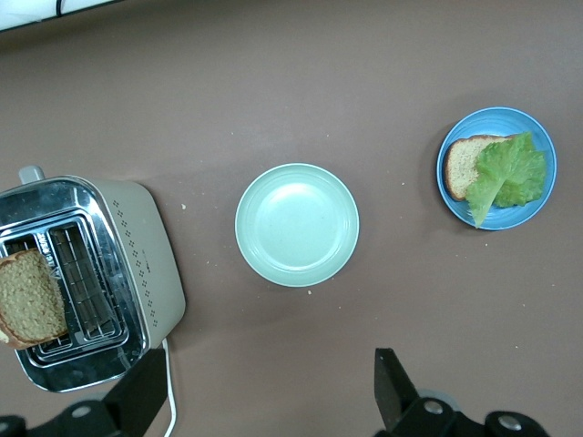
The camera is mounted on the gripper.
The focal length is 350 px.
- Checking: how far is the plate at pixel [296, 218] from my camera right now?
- ~58.3 cm.
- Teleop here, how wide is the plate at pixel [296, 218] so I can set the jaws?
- ~19.8 cm.
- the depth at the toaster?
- ~40.4 cm.
